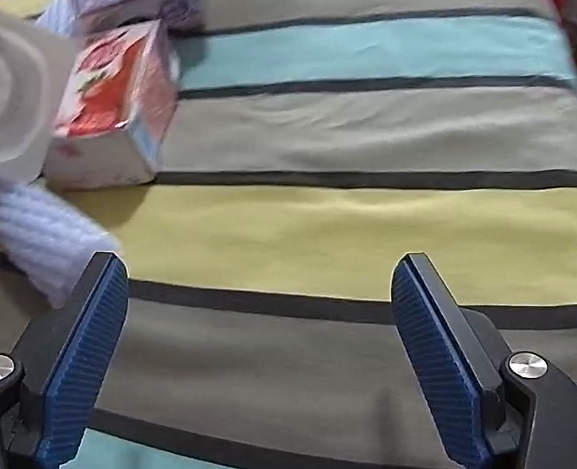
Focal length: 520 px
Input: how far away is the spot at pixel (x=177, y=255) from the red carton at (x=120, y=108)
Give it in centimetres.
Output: 6.2
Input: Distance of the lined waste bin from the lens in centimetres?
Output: No lined waste bin in view
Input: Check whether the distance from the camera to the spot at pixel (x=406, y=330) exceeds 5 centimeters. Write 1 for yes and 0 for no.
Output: 1
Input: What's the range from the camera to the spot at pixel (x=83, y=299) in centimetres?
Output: 9.8
